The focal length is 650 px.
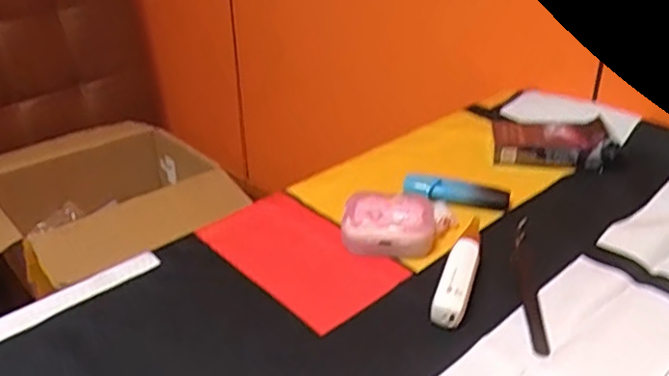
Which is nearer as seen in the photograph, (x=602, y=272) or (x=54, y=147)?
(x=602, y=272)

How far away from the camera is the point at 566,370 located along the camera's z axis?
35.9cm

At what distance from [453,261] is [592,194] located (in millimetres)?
172

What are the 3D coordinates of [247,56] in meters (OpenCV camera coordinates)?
(-0.156, -0.236, 1.155)

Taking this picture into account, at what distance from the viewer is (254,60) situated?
46.08 inches

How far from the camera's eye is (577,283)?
42.4 cm

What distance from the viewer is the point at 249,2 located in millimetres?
1096

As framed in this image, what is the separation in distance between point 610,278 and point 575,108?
0.27 m

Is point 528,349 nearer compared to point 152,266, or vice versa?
point 528,349

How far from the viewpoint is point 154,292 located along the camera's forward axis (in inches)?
17.56

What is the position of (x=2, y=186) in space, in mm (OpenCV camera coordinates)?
(-491, -2, 953)

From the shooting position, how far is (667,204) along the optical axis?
19.54 inches

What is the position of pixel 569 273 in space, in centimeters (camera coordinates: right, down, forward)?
(15.7, 5.7, 43.2)

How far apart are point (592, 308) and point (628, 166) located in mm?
188

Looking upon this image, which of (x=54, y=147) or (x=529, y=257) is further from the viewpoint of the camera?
(x=54, y=147)

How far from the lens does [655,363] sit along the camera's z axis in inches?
14.11

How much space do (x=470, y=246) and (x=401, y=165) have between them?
0.17 m

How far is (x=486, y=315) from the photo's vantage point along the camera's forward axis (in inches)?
15.58

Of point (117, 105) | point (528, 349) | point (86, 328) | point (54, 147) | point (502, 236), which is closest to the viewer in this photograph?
point (528, 349)

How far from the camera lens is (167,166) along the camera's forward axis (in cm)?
107.4

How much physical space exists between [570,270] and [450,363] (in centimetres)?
12.6

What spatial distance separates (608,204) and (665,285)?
95 mm

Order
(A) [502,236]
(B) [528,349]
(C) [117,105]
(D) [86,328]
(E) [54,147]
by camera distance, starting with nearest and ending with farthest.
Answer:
(B) [528,349], (D) [86,328], (A) [502,236], (E) [54,147], (C) [117,105]
